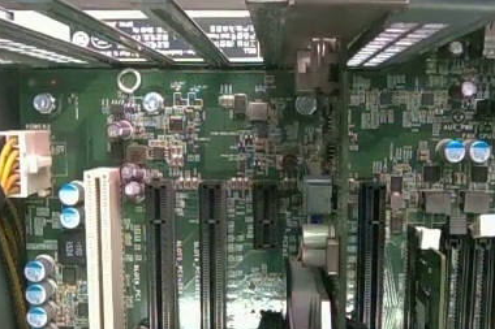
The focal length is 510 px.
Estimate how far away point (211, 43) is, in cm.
15.0
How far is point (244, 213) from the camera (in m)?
0.201
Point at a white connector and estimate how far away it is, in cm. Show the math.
Location: (102, 182)
Edges: (88, 281), (123, 280)
Apparent size = √((123 − 88)² + (281 − 280)²) = 35 px
Actual size ≈ 1.3 cm
Distance from the camera = focal length × actual size ÷ apparent size = 510 × 1.3 ÷ 35 = 18.9 cm
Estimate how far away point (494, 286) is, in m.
0.201
